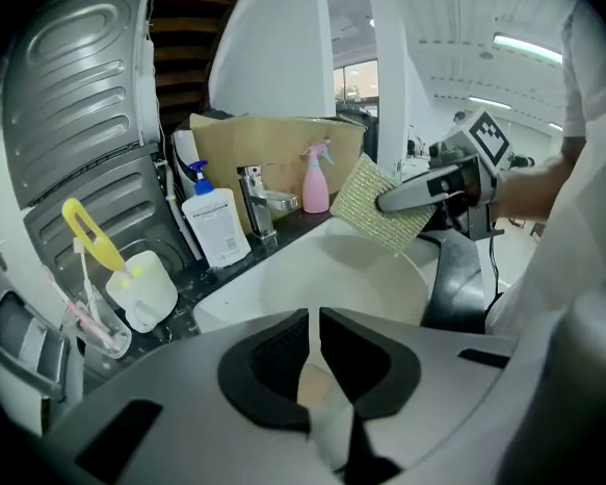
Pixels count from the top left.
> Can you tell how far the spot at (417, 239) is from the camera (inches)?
About 12.9 inches
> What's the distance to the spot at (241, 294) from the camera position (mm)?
About 305 millimetres
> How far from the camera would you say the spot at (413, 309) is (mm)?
About 203 millimetres
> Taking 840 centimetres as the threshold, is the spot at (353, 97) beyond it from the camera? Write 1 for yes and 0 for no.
0
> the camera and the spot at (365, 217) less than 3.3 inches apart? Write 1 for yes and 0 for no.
0
